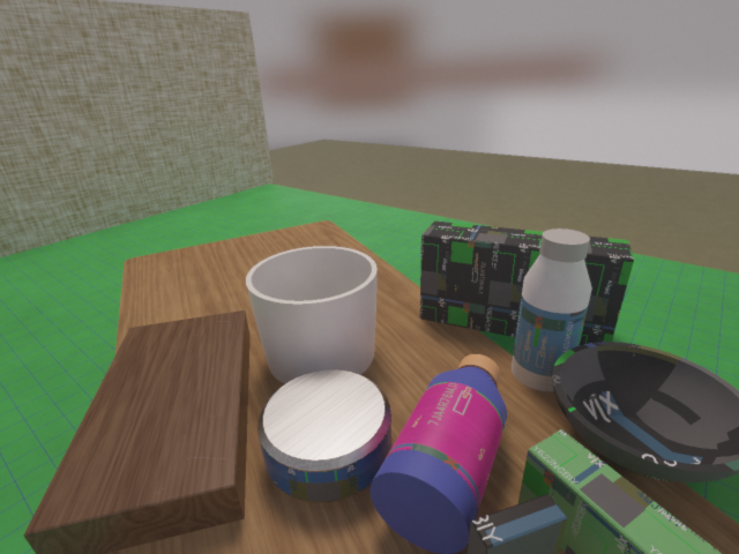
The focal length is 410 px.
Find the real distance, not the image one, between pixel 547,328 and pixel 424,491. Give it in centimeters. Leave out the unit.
15.5
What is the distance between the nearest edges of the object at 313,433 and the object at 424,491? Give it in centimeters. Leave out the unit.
0.8
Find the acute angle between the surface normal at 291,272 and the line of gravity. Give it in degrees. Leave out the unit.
87
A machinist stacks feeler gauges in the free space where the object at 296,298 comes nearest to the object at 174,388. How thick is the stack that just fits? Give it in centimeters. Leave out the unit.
1.4
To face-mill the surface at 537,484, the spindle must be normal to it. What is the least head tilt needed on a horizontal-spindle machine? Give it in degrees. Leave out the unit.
0
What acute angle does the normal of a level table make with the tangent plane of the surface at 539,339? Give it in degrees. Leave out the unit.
0
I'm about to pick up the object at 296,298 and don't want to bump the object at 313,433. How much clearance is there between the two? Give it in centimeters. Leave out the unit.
1.4
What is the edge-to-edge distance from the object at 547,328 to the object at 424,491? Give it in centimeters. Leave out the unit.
3.4
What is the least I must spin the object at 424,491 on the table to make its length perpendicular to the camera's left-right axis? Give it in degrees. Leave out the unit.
29
